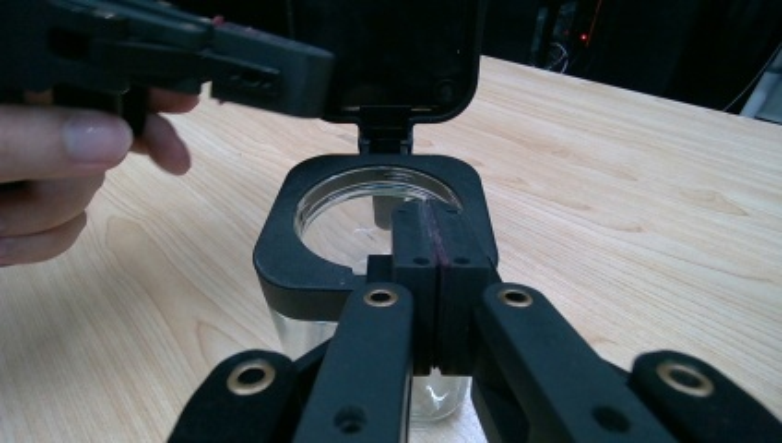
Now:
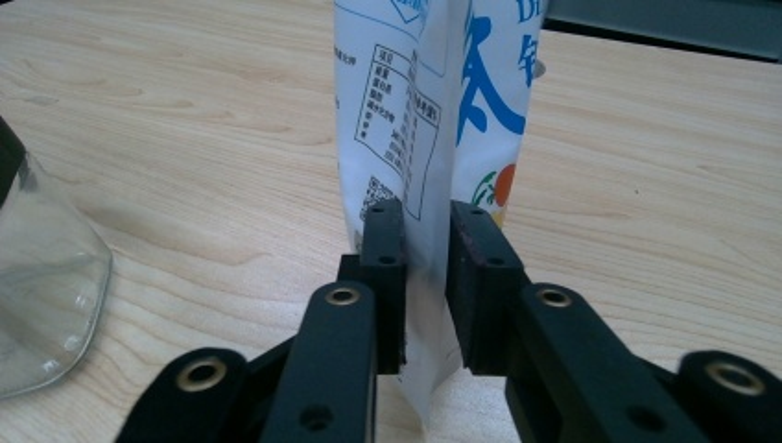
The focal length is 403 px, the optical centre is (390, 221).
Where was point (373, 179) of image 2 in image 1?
out of view
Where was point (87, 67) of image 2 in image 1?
hidden
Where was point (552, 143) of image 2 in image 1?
out of view
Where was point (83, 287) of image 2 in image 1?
hidden
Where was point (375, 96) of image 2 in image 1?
out of view
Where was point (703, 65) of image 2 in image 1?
out of view
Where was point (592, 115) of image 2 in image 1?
out of view
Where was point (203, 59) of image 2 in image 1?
[479, 122]
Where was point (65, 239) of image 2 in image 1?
hidden
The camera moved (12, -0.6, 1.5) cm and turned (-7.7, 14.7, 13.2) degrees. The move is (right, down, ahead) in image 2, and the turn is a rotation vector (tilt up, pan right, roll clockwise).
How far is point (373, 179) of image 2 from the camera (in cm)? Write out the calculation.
Same point in image 1: out of view, so can't triangulate
Depth by eye ~ 13.5 cm
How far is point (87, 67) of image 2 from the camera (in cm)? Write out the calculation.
Same point in image 1: hidden, so can't triangulate
Depth by eye ~ 33.6 cm
